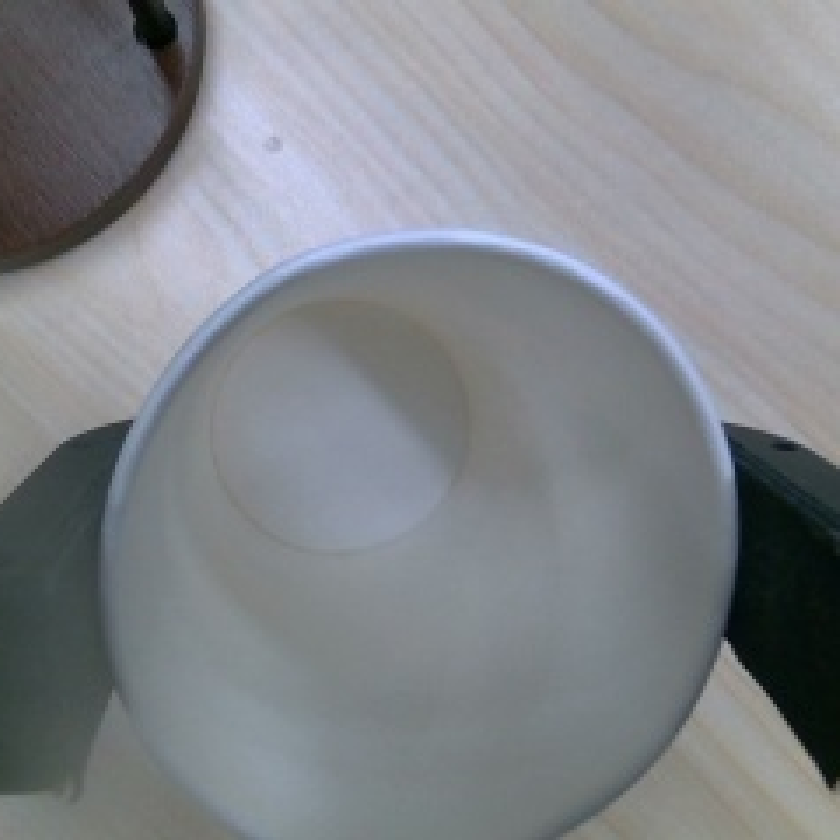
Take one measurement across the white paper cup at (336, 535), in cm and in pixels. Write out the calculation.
Real size ≈ 6.6 cm
Edge pixels: (106, 535), (733, 535)
Apparent size = 733 − 106 = 627 px
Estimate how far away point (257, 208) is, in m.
0.166
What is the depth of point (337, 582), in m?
0.133
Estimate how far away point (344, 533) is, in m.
0.151
